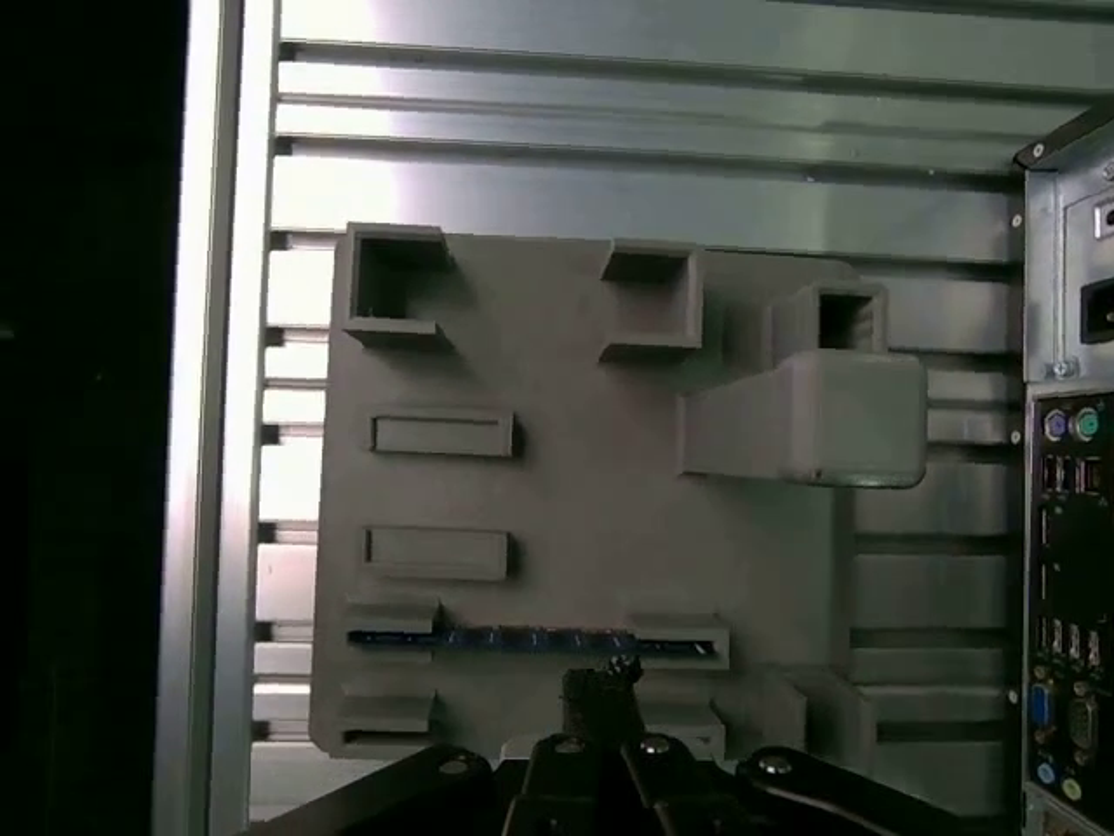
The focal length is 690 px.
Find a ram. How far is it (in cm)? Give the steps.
Position in the image: (523, 640)
Endpoints: (347, 634), (714, 648)
Apparent size = sqrt((714 - 347)**2 + (648 - 634)**2) = 367 px
Real size ~ 13.6 cm
Depth = focal length * real size / apparent size = 690 * 13.6 / 367 = 25.6 cm
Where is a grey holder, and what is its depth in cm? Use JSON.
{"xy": [594, 486], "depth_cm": 27.8}
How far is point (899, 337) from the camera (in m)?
0.29
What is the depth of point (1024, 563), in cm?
28.4
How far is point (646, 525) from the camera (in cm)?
27.9
